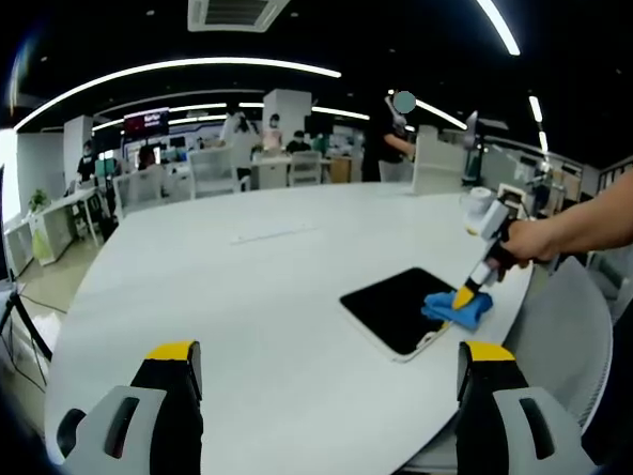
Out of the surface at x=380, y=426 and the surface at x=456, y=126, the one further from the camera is the surface at x=456, y=126.
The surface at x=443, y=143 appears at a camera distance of 48.9 inches.
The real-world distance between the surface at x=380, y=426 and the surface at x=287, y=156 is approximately 140.9 inches.
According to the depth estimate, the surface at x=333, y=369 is 10.0 inches from the camera.
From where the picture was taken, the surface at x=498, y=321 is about 12.0 inches away.
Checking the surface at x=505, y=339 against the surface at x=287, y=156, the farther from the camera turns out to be the surface at x=287, y=156.
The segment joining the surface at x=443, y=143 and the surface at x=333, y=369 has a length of 59.3 inches.
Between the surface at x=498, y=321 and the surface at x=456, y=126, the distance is 263.0 inches.
